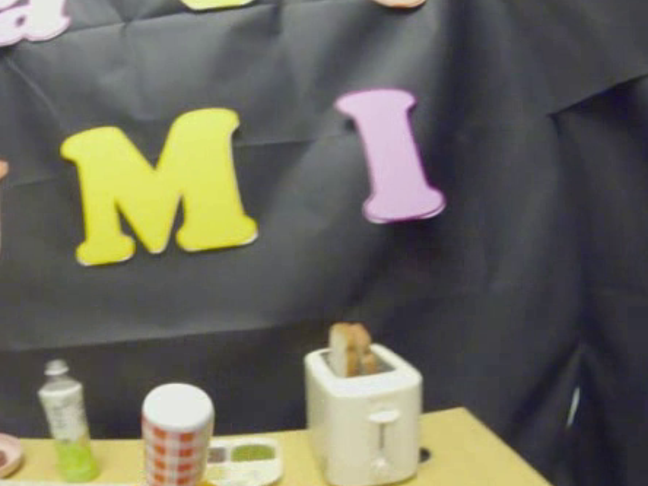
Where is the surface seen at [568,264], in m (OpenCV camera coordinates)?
(0.583, 0.030, 0.985)

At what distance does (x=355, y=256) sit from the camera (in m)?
0.90

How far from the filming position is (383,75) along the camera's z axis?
3.150 ft

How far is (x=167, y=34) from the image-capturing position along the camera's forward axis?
88.5 cm

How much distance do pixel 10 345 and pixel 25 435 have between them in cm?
22.9

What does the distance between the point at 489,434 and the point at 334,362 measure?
1.021ft

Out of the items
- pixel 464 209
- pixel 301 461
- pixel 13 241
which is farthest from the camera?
pixel 464 209

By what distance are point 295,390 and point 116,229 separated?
1.630 feet

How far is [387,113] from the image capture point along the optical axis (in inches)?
37.40

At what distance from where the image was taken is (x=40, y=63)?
0.83 meters

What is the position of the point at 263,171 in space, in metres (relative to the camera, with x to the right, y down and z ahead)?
(-0.110, -0.158, 0.896)

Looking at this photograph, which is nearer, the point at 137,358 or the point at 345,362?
the point at 345,362

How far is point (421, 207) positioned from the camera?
3.098ft

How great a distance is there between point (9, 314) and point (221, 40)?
79.6cm

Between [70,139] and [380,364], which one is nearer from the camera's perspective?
[380,364]

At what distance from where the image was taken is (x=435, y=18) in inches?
38.98

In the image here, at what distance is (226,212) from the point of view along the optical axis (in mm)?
874
